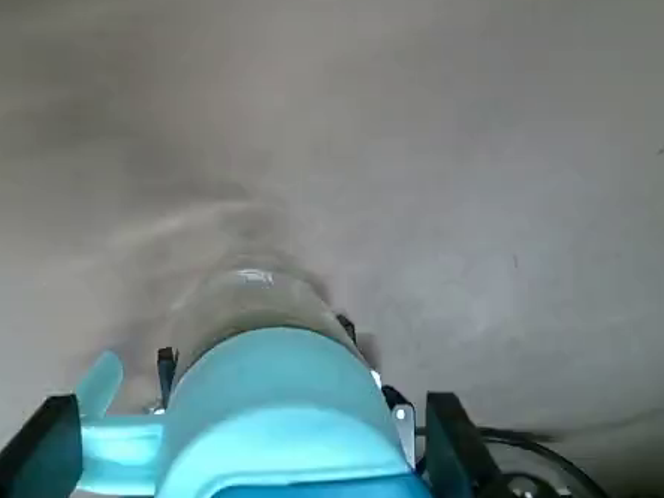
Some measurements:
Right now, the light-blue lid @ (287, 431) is 30 millimeters from the gripper tips.
